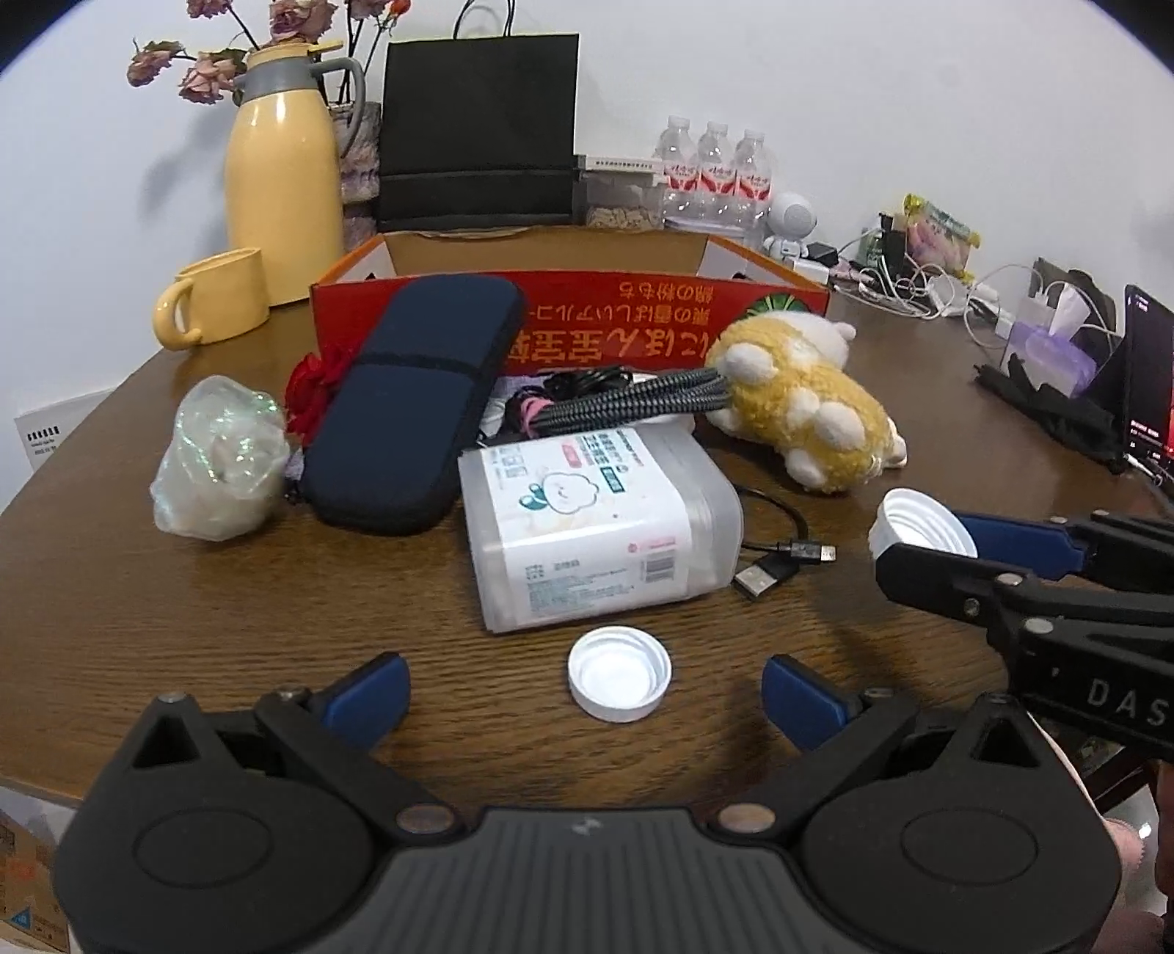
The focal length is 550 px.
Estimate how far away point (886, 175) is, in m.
0.704
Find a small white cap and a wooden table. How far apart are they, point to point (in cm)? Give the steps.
Small white cap: pixel (621, 674), depth ≈ 15.5 cm
Wooden table: pixel (221, 624), depth ≈ 16.5 cm
Offset across the image ≈ 14.4 cm
Depth offset = 16.5 − 15.5 = 1.0 cm
Straight-line distance = √(offset across the image² + depth offset²) = √(14.4² + 1.0²) = 14.4 cm
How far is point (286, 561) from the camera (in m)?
0.193
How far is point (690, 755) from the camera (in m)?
0.143
